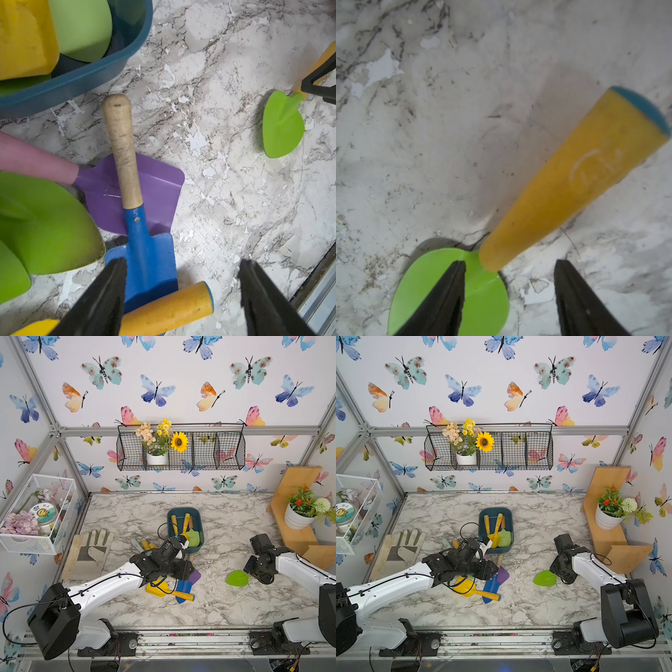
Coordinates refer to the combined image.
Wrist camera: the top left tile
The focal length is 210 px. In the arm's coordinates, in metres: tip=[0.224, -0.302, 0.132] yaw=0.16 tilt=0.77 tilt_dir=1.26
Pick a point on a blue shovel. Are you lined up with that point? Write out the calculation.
Blue shovel: at (151, 264)
Where the gripper would land, going straight down: (134, 234)
Error right in the picture ~ 0.017 m
Error up in the picture ~ -0.027 m
Picture right, in the arm's axes = (cos(yaw), sin(yaw)) = (cos(0.16), sin(0.16)) = (0.987, 0.159)
Picture up, in the arm's axes = (-sin(yaw), cos(yaw)) = (-0.159, 0.987)
Move = error right * picture right + error up * picture up = 0.017 * (0.987, 0.159) + (-0.027) * (-0.159, 0.987) = (0.021, -0.024) m
New position = tip + move = (0.224, -0.302) + (0.021, -0.024) = (0.245, -0.326) m
Distance to move = sqrt(0.021**2 + (-0.024)**2) = 0.032 m
Lined up (within 0.02 m)? 0.032 >= 0.02, so no
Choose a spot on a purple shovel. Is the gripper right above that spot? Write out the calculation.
Purple shovel: at (160, 191)
Where the gripper would land, going straight down: (134, 234)
Error right in the picture ~ 0.027 m
Error up in the picture ~ 0.034 m
Picture right, in the arm's axes = (cos(yaw), sin(yaw)) = (cos(0.16), sin(0.16)) = (0.987, 0.159)
Picture up, in the arm's axes = (-sin(yaw), cos(yaw)) = (-0.159, 0.987)
Move = error right * picture right + error up * picture up = 0.027 * (0.987, 0.159) + 0.034 * (-0.159, 0.987) = (0.021, 0.038) m
New position = tip + move = (0.224, -0.302) + (0.021, 0.038) = (0.245, -0.264) m
Distance to move = sqrt(0.021**2 + 0.038**2) = 0.043 m
Lined up (within 0.02 m)? 0.043 >= 0.02, so no
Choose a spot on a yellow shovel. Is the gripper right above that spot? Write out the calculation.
Yellow shovel: at (2, 26)
Where the gripper would land, going straight down: (134, 234)
Error right in the picture ~ -0.112 m
Error up in the picture ~ 0.157 m
Picture right, in the arm's axes = (cos(yaw), sin(yaw)) = (cos(0.16), sin(0.16)) = (0.987, 0.159)
Picture up, in the arm's axes = (-sin(yaw), cos(yaw)) = (-0.159, 0.987)
Move = error right * picture right + error up * picture up = -0.112 * (0.987, 0.159) + 0.157 * (-0.159, 0.987) = (-0.136, 0.137) m
New position = tip + move = (0.224, -0.302) + (-0.136, 0.137) = (0.088, -0.165) m
Distance to move = sqrt((-0.136)**2 + 0.137**2) = 0.193 m
Lined up (within 0.02 m)? 0.193 >= 0.02, so no
